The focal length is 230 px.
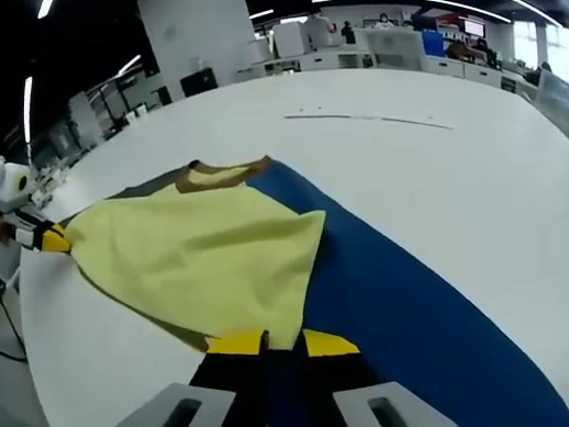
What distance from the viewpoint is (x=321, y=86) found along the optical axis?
1.860 ft

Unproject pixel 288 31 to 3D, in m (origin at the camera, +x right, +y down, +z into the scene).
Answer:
(0.038, -1.832, 1.797)

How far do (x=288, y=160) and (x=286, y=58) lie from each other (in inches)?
88.98

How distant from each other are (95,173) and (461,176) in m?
0.896

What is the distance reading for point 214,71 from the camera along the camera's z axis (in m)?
2.374

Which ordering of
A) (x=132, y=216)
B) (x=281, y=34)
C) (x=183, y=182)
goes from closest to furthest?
(x=132, y=216), (x=183, y=182), (x=281, y=34)

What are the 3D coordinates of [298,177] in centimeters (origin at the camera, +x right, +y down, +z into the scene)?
(1.4, -3.7, 23.2)

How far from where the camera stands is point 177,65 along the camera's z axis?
2.373 m

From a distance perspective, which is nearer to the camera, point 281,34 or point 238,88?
point 238,88

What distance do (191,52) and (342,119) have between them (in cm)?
292.8

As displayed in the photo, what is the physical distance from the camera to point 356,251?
0.499 ft

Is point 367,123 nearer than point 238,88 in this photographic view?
Yes

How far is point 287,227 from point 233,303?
6.4 cm

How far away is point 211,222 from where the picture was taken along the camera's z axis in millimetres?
189

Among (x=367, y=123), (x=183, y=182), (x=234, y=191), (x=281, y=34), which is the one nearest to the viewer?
(x=234, y=191)

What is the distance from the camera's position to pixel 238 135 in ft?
1.257

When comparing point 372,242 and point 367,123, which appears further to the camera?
point 367,123

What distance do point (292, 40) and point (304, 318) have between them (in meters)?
2.499

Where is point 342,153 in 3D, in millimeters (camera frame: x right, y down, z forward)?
(67, -72, 262)

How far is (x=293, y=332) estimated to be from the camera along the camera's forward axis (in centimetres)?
11.1

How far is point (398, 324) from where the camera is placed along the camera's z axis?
107mm

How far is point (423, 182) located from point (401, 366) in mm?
167

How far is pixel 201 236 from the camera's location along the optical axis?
0.575 feet
